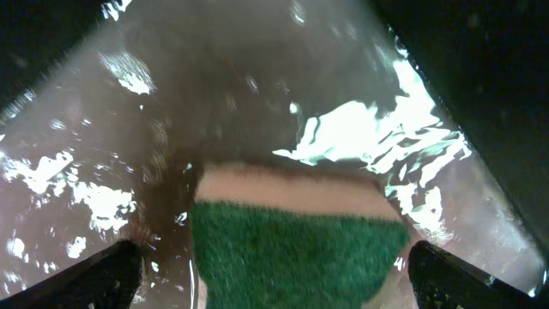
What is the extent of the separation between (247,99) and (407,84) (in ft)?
0.166

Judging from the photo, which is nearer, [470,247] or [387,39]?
[387,39]

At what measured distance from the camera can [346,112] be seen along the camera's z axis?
0.089 m

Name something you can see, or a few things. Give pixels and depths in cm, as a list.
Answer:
- sponge [295, 249]: 8.8 cm

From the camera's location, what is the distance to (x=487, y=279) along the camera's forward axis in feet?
0.218

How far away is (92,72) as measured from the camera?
0.263ft

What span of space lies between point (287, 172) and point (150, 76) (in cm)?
5.1

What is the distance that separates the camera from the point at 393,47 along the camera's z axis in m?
0.085

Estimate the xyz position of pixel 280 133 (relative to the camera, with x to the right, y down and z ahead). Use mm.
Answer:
(1, -7, 89)

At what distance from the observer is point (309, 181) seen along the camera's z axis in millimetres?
91

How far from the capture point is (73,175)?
0.087 metres

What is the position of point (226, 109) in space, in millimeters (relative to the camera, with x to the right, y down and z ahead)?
(-15, -14, 86)

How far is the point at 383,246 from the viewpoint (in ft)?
0.295

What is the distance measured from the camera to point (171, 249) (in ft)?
0.315

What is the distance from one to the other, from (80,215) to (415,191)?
11.4 centimetres

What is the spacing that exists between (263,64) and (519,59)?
0.062 meters

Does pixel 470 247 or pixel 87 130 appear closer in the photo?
pixel 87 130
